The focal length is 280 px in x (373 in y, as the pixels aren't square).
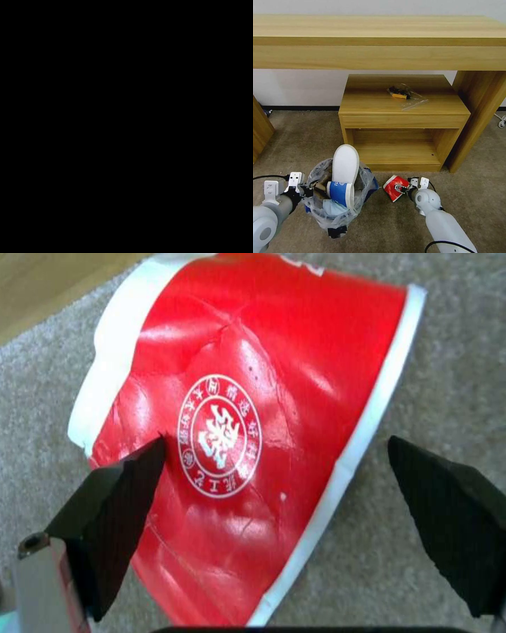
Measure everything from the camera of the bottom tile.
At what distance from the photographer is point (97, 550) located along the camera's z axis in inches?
2.91

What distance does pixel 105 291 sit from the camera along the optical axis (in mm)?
222

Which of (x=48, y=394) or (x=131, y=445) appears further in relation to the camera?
(x=48, y=394)

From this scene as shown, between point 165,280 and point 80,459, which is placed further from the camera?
point 80,459

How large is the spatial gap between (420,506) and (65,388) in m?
0.260

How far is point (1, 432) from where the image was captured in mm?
253

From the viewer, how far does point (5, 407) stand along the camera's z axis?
0.254 metres

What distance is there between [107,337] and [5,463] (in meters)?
0.191

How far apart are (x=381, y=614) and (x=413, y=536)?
1.34 inches

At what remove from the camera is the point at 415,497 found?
0.106 meters

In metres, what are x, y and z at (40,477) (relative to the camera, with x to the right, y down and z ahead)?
(-0.177, 0.021, 0.227)

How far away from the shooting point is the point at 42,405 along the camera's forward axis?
23.6cm

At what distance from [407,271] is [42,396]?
28.2cm

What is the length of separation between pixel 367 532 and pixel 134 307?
0.481ft

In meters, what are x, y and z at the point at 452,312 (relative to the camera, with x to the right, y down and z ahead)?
(0.102, -0.050, 0.139)

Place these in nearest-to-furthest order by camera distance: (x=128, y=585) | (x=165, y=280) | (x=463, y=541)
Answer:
(x=463, y=541) < (x=165, y=280) < (x=128, y=585)

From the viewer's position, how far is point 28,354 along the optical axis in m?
0.249

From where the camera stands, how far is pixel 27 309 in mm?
231

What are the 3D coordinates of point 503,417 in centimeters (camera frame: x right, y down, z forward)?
(11.9, -0.9, 12.8)

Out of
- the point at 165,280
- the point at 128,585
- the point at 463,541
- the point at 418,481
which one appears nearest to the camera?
the point at 463,541

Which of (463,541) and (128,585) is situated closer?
(463,541)

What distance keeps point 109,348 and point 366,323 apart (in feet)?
0.396

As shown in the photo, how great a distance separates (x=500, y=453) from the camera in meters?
0.126
